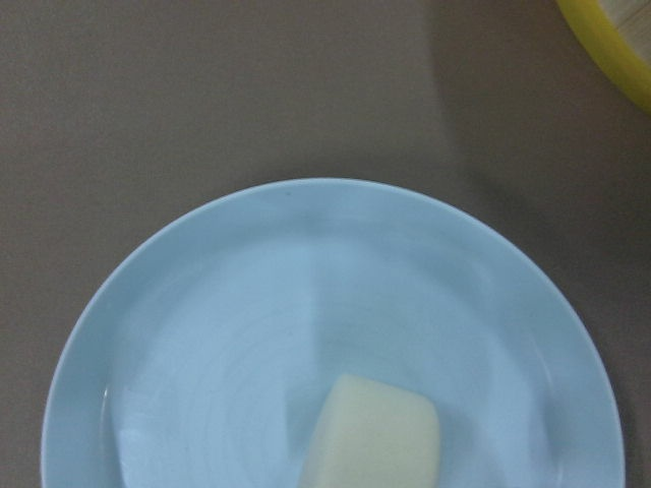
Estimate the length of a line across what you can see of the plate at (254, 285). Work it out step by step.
Physical span ~ 16.1 cm
Opposite edges: (71, 333), (587, 333)
Span in the image = 587 - 71 = 516 px
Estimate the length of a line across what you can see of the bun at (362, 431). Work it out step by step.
Physical span ~ 3.9 cm
Opposite edges: (314, 431), (439, 431)
Span in the image = 439 - 314 = 125 px
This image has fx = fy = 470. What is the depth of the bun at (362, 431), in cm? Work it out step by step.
Distance from the camera = focal length * physical span / span in the image = 470 * 3.9 / 125 = 14.7 cm
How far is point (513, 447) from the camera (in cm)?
16.0
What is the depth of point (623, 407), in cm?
16.4
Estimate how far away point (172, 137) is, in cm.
17.5
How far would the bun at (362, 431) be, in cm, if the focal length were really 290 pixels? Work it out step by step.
Distance from the camera = focal length * physical span / span in the image = 290 * 3.9 / 125 = 9.0 cm
